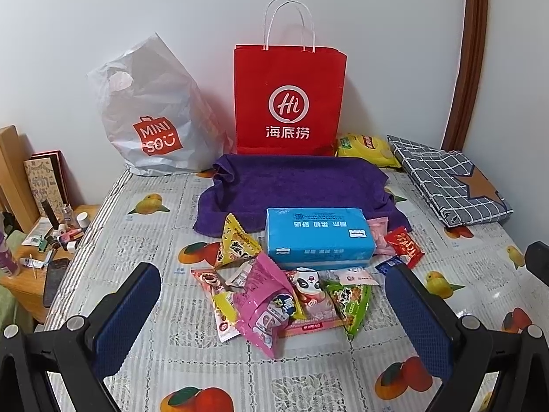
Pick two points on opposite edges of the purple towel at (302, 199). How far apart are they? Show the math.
Real span ≈ 35.9 cm
Endpoints: (206, 188), (400, 211)
Span in pixels = √((400 − 206)² + (211 − 188)²) = 195 px
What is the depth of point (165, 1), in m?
0.492
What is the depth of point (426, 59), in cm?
62.4
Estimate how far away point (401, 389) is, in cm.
22.7
